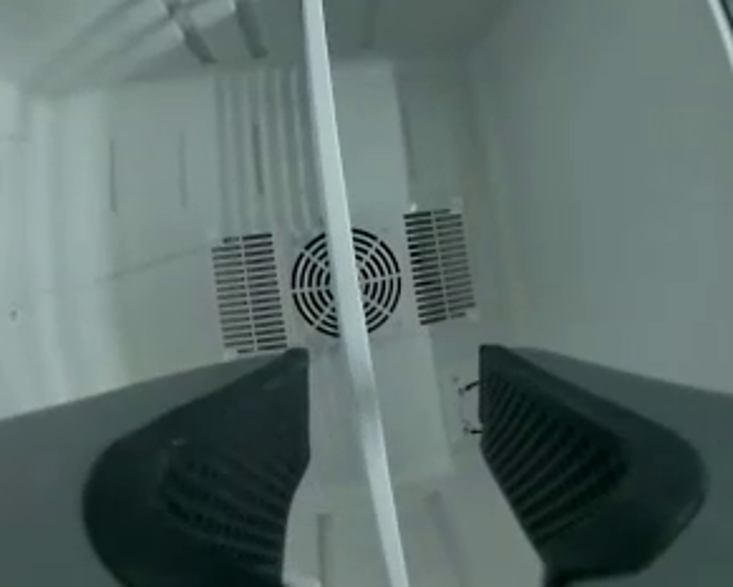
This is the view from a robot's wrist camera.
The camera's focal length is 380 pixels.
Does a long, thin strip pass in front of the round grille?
Yes, a long, thin strip passes in front of it.
Which is the closer of the two, the fan grille at <313, 283> or the spot at <328, 149>?
the spot at <328, 149>
Ranking the point at <678, 356> and the point at <482, 484> by distance from the camera, which comes out farther?
the point at <482, 484>
Of the point at <227, 129> and the point at <175, 1>, is the latter farther from the camera? Yes or no?
no
In the actual world, the fan grille at <313, 283> is how far from the spot at <328, 149> in metres? A rough figure will do.
0.17m
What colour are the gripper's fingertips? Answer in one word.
Black
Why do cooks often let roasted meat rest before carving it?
Resting helps the meat hold on to its juices when it is cut.
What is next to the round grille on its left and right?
There is a slatted rectangular vent on each side of the round grille.
